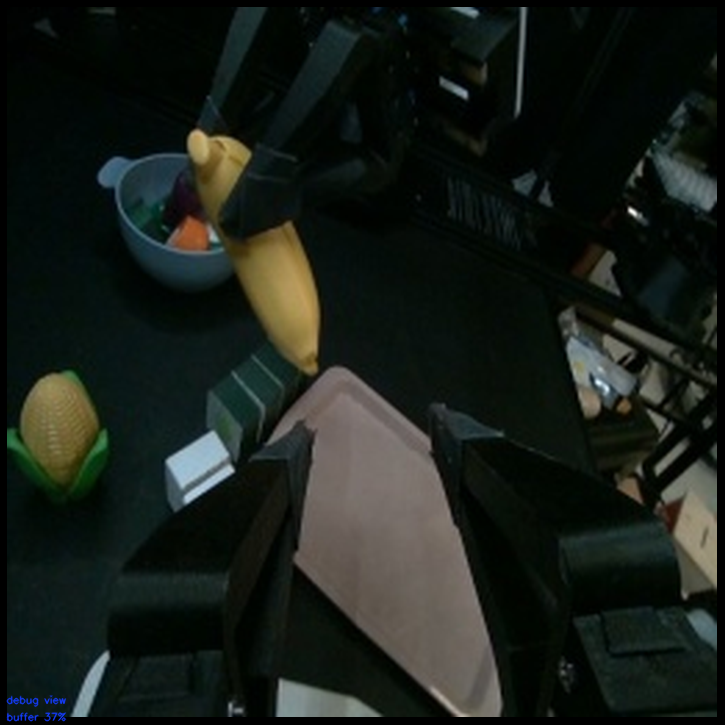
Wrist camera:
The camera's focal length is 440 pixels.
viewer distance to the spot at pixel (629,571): 7 centimeters
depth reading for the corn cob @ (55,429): 24 centimeters
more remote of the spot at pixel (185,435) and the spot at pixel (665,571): the spot at pixel (185,435)
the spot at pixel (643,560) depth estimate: 7 centimeters
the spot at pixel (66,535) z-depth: 28 centimeters
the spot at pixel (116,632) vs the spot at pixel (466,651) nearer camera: the spot at pixel (116,632)
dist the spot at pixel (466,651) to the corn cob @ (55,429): 29 centimeters
